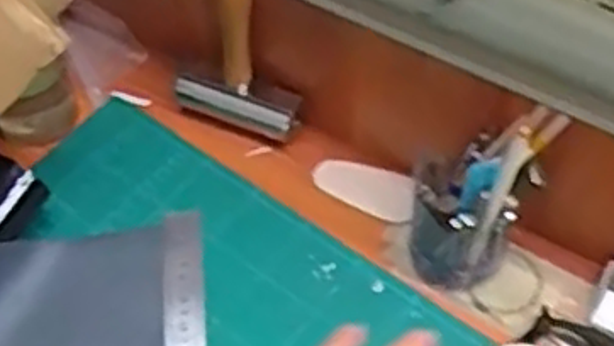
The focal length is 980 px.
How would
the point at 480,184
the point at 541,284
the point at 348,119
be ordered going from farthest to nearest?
the point at 348,119 > the point at 541,284 > the point at 480,184

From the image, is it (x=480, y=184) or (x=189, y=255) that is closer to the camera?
(x=480, y=184)

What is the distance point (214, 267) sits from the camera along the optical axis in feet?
2.377

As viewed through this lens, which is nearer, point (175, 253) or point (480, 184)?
point (480, 184)

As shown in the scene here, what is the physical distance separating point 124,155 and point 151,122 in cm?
3.5

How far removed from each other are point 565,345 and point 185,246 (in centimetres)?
28.0

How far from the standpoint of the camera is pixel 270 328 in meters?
0.708

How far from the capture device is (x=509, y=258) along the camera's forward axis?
71.9 centimetres

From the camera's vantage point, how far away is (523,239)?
0.736m

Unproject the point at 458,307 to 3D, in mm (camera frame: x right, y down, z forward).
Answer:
(109, 97, 711)

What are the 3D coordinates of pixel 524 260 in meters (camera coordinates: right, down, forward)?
(0.158, 0.063, 0.717)

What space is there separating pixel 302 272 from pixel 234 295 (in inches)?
2.08

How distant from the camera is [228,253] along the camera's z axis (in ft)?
2.403

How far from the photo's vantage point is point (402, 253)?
0.722 meters

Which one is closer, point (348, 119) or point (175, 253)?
point (175, 253)

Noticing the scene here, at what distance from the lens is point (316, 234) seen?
742 mm

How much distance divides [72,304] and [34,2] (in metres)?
0.214

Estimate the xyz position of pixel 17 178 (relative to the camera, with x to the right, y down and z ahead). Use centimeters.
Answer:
(-20.9, 0.4, 69.9)

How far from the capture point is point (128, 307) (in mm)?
695

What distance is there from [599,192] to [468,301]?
0.120 m

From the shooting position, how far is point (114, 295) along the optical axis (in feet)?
2.294

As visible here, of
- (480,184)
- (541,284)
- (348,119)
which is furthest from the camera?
(348,119)

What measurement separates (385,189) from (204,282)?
6.11 inches
